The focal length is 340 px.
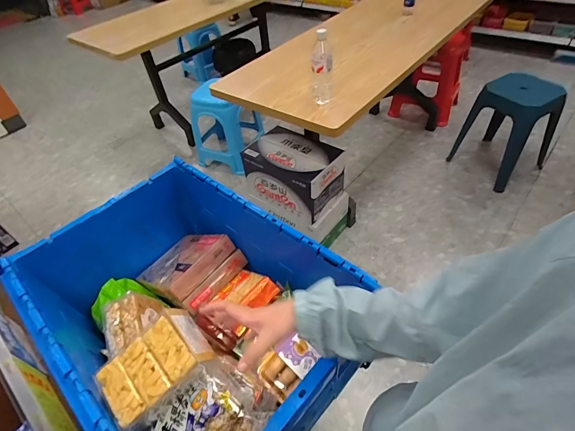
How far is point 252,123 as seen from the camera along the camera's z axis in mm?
2340

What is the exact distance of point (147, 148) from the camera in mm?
2393

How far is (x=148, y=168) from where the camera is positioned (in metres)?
2.187

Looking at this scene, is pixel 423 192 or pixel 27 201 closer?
pixel 423 192

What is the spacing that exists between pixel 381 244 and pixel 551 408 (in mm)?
1581

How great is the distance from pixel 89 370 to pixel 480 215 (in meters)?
1.956

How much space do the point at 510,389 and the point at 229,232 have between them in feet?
2.146

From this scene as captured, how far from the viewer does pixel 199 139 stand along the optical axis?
2.205m

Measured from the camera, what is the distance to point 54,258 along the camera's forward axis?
70.8 centimetres

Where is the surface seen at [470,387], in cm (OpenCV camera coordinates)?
(13.1, 12.3, 24.1)

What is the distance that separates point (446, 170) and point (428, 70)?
844 millimetres

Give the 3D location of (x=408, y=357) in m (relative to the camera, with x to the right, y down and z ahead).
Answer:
(0.140, 0.164, 0.389)

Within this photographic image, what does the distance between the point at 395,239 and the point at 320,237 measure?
42.4cm

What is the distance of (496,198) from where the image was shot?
6.404 feet

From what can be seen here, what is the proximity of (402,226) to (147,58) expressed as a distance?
1.790 metres

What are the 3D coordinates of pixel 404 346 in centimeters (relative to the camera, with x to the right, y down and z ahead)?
(13.3, 14.8, 38.3)

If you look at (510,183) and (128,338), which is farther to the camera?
(510,183)

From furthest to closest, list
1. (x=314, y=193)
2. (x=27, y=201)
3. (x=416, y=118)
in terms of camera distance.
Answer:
1. (x=416, y=118)
2. (x=27, y=201)
3. (x=314, y=193)

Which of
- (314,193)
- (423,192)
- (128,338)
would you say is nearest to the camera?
(128,338)

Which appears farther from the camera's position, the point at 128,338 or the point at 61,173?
the point at 61,173

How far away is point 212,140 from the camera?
8.045ft

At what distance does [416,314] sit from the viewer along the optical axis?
373 millimetres

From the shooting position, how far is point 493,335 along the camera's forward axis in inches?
9.99
